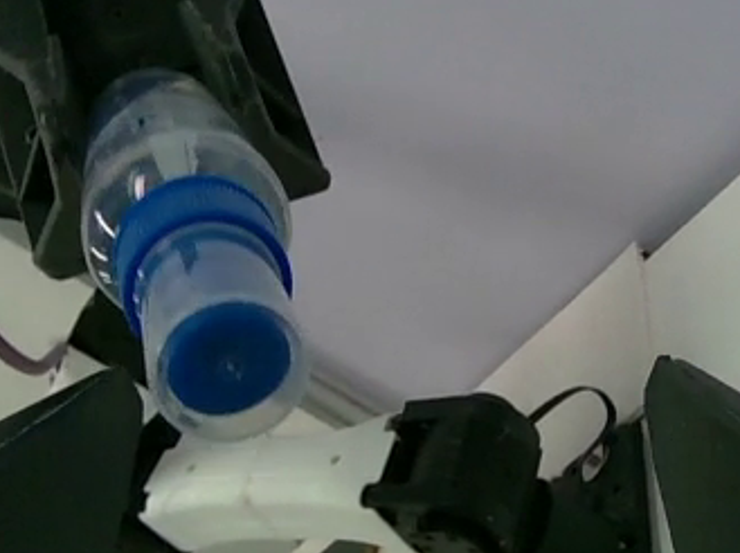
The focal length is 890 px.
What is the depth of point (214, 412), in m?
0.09
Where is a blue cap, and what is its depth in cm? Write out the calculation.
Location: (226, 356)
Edges: (166, 378), (288, 337)
Span in the image = √((288 − 166)² + (378 − 337)²) = 129 px
True span ≈ 1.3 cm
Depth = focal length × true span / span in the image = 890 × 1.3 / 129 = 9.0 cm
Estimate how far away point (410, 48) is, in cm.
64.9
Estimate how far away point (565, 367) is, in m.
0.69
